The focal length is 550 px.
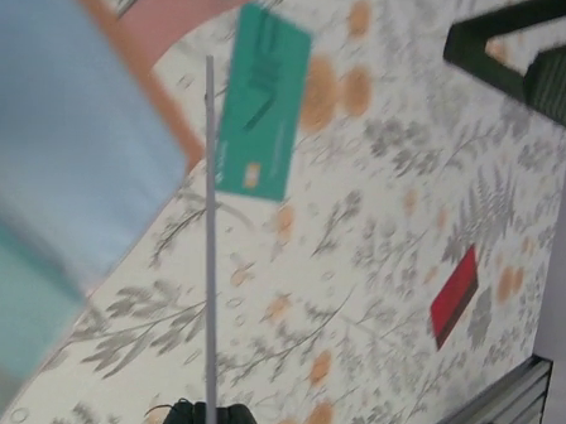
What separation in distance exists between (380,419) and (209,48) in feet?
1.014

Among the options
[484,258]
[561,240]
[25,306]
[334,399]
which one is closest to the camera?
[25,306]

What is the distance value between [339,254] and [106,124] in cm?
17.9

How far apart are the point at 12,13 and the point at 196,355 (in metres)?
0.163

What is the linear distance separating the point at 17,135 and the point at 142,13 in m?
0.067

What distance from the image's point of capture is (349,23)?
1.000ft

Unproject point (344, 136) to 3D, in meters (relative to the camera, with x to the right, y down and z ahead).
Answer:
(0.033, -0.042, 0.318)

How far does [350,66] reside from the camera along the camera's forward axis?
31.1 centimetres

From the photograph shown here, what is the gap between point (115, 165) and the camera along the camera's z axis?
20.0 centimetres

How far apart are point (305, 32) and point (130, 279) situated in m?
0.149

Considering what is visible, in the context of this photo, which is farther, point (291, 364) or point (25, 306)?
point (291, 364)

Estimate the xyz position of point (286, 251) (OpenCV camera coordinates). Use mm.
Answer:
(1, 21, 292)

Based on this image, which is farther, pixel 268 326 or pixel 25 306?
pixel 268 326

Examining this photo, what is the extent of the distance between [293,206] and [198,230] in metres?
0.068

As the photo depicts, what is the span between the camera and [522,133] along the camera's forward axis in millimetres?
549

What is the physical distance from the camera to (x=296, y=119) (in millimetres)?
281

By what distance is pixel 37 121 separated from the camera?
173 millimetres

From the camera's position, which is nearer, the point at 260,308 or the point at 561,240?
the point at 260,308

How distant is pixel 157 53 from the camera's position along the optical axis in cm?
20.8

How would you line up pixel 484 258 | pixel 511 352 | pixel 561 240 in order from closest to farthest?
pixel 484 258 < pixel 511 352 < pixel 561 240

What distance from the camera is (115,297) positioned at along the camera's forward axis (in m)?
0.209

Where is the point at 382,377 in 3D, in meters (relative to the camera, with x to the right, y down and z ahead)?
(0.070, 0.121, 0.406)

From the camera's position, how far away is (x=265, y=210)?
10.76 inches
